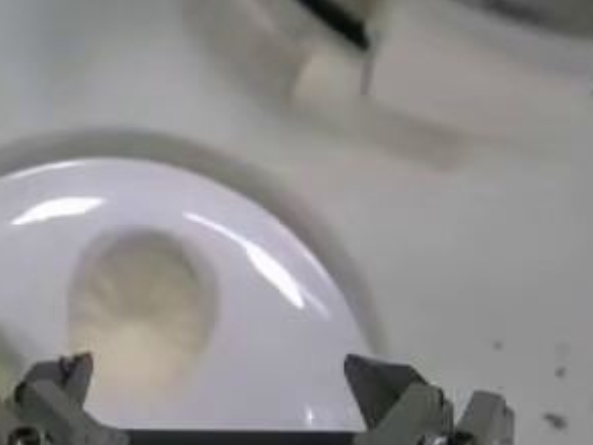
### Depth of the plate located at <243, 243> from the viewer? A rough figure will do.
0.39 m

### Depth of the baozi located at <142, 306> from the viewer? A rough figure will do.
0.38 m

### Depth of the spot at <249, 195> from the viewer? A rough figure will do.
0.42 m

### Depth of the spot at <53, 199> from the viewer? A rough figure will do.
0.36 m

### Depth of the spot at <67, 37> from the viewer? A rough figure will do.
0.40 m

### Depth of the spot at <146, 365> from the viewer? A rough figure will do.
0.38 m

